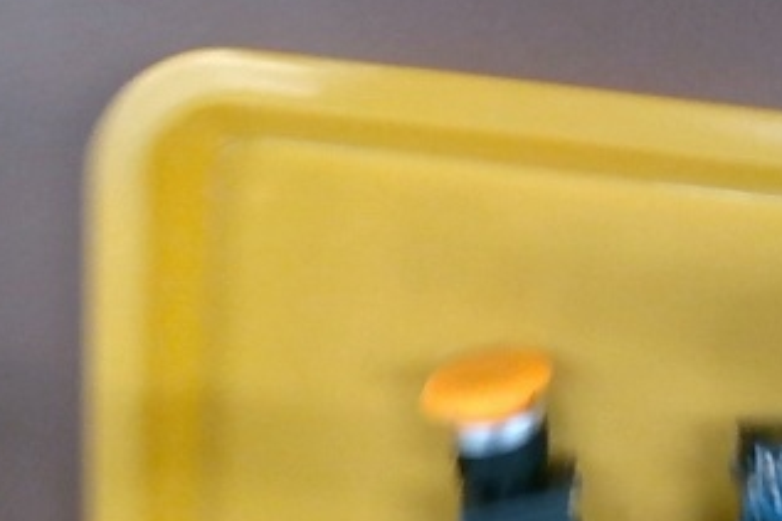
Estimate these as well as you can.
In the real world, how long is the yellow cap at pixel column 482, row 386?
3.8cm
